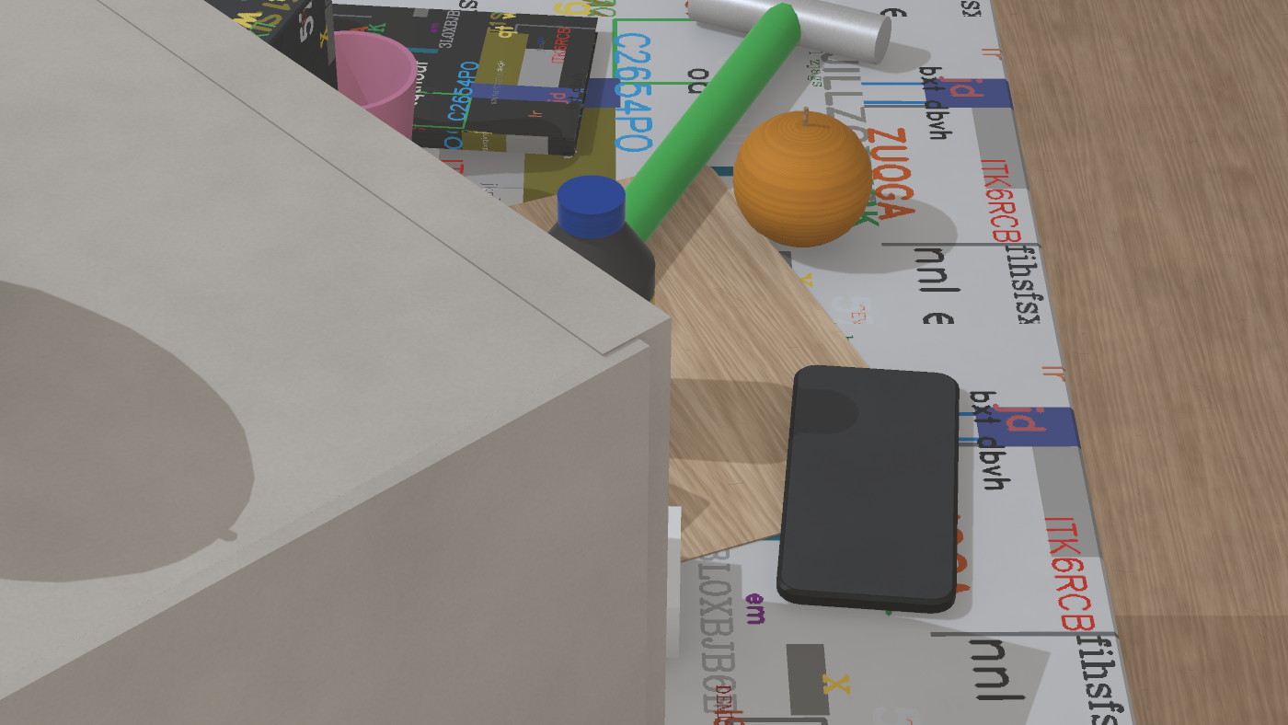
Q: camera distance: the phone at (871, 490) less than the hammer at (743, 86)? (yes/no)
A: Yes.
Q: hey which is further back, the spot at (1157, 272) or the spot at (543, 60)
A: The spot at (1157, 272).
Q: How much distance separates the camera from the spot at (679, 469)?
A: 1.33 m.
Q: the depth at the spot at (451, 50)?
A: 1.59 m.
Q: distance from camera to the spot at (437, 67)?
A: 1.57 m.
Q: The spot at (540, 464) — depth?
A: 0.55 m.
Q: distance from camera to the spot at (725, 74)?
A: 1.54 m.
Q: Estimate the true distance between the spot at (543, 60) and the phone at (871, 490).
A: 0.39 m.
